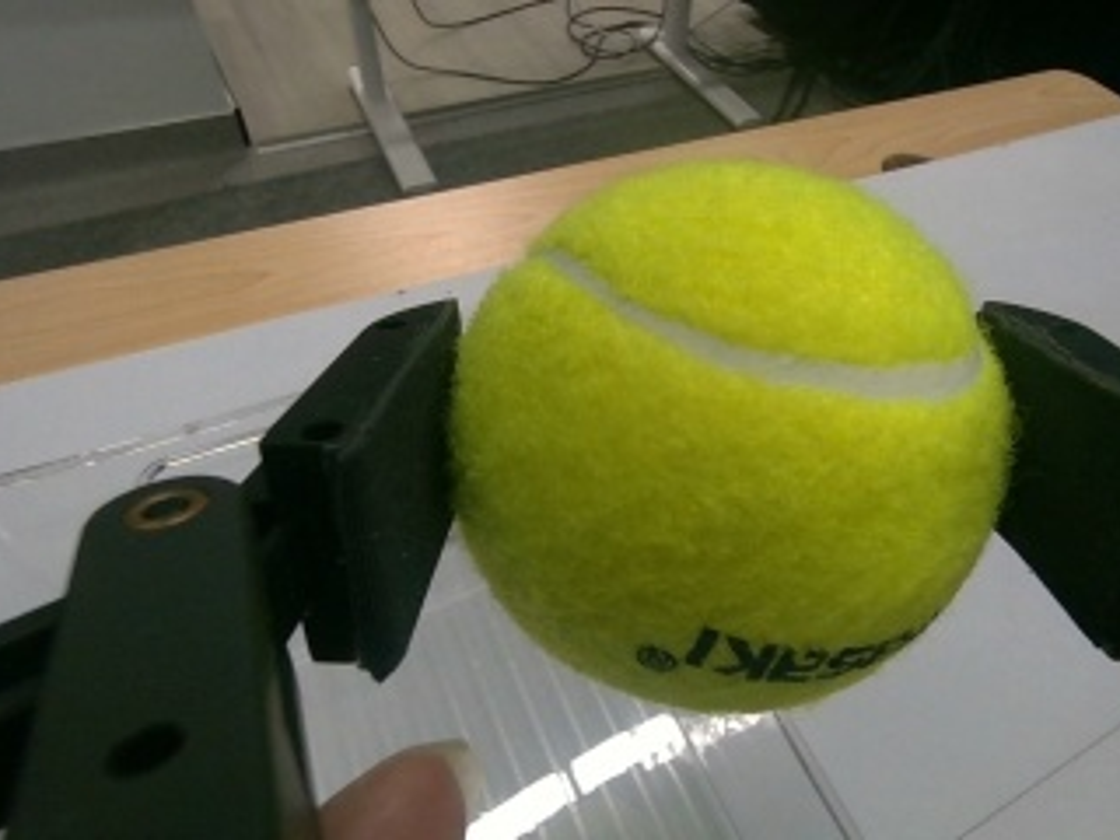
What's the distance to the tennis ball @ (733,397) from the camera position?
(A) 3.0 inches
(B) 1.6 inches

(A) 3.0 inches

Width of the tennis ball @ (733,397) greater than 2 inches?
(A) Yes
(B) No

(A) Yes

